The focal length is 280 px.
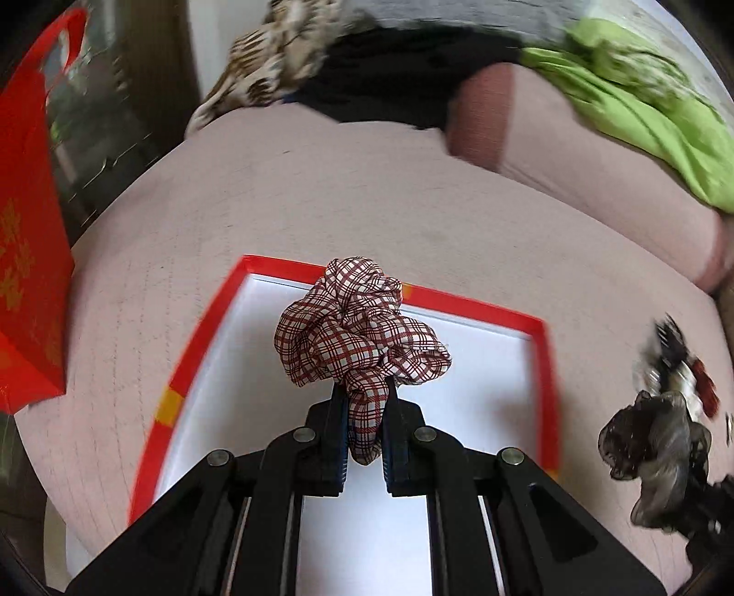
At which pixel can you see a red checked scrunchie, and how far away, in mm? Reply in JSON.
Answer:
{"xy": [358, 329], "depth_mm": 113}

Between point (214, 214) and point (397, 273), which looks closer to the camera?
point (397, 273)

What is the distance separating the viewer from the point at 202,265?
25.0cm

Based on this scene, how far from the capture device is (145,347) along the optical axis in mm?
194

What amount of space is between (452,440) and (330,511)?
0.381 ft

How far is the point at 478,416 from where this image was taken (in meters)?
0.179

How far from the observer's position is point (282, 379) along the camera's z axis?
0.186m

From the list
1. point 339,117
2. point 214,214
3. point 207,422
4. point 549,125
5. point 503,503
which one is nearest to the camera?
point 503,503

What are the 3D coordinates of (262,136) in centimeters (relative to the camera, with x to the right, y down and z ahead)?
(-18.2, -30.0, 40.8)

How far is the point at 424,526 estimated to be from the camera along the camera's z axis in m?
0.135

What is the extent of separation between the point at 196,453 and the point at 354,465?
0.359 ft

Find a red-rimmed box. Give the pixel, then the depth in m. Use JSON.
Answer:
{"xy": [548, 366], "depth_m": 0.182}

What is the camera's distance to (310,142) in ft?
1.276

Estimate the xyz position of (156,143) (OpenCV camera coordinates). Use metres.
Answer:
(-0.682, -0.535, 0.614)

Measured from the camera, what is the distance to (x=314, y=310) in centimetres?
11.9

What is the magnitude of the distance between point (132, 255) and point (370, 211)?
302mm

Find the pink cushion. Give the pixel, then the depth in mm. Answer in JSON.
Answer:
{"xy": [367, 201], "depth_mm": 314}

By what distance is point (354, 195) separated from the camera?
31.9 centimetres

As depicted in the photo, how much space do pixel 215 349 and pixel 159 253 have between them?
6.61 inches

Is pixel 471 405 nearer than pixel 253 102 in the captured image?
Yes
